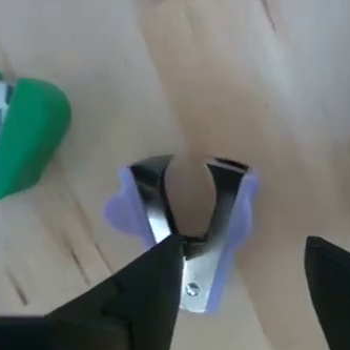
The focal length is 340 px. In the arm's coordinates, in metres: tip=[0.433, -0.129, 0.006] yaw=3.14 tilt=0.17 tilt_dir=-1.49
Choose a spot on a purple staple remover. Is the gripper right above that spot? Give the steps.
Purple staple remover: pixel (221, 223)
Going straight down, the gripper lands at: (244, 242)
Error right in the picture ≈ -0.008 m
Error up in the picture ≈ 0.007 m
Picture right, in the arm's axes = (cos(yaw), sin(yaw)) = (cos(3.14), sin(3.14)) = (-1.000, 0.002)
Picture up, in the arm's axes = (-sin(yaw), cos(yaw)) = (-0.002, -1.000)
Move = error right × picture right + error up × picture up = -0.008 × (-1.000, 0.002) + 0.007 × (-0.002, -1.000) = (0.008, -0.007) m
Target = tip + move = (0.433, -0.129) + (0.008, -0.007) = (0.441, -0.136) m
Distance to move = √(0.008² + (-0.007)²) = 0.011 m
Lined up (within 0.02 m)? 0.011 < 0.02, so yes
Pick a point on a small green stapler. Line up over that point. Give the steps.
Small green stapler: pixel (10, 128)
Going straight down, the gripper lands at: (244, 242)
Error right in the picture ≈ -0.070 m
Error up in the picture ≈ 0.038 m
Picture right, in the arm's axes = (cos(yaw), sin(yaw)) = (cos(3.14), sin(3.14)) = (-1.000, 0.002)
Picture up, in the arm's axes = (-sin(yaw), cos(yaw)) = (-0.002, -1.000)
Move = error right × picture right + error up × picture up = -0.070 × (-1.000, 0.002) + 0.038 × (-0.002, -1.000) = (0.070, -0.038) m
Target = tip + move = (0.433, -0.129) + (0.070, -0.038) = (0.503, -0.167) m
Distance to move = √(0.070² + (-0.038)²) = 0.080 m
Lined up to begin with (within 0.02 m)? 0.080 ≥ 0.02, so no
